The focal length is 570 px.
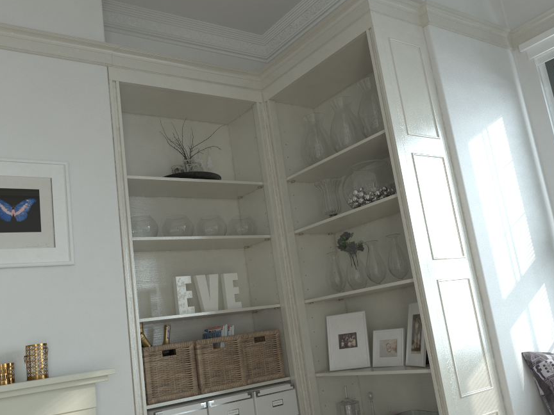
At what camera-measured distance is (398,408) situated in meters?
3.12

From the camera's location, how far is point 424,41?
9.88 feet

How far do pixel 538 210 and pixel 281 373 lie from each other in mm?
1708

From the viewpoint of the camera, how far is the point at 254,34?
4.09 meters

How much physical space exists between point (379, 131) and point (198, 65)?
1122 mm

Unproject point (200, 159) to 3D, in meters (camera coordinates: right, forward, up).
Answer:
(-0.49, 3.61, 0.30)

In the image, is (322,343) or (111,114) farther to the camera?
(322,343)

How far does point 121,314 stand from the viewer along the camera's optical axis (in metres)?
2.68

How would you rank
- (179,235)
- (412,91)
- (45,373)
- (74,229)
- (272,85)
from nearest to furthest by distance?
(45,373) → (74,229) → (412,91) → (179,235) → (272,85)

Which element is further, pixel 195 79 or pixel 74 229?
pixel 195 79

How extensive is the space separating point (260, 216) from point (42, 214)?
52.4 inches

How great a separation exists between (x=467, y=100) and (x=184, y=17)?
1907 millimetres

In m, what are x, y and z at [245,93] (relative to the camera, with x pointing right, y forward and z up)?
(-0.19, 3.47, 0.70)

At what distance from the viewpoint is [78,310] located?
257 cm

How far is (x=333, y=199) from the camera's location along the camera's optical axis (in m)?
3.27

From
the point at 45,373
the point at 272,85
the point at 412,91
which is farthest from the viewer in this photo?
the point at 272,85

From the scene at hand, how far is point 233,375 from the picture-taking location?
3.01 meters

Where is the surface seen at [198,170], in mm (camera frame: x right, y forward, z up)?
(-450, 3255, 215)

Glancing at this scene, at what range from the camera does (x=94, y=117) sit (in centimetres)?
286

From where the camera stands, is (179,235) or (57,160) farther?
(179,235)

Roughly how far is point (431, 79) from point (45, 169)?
6.47 ft

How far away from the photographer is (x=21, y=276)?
247cm

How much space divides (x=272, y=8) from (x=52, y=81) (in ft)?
5.37
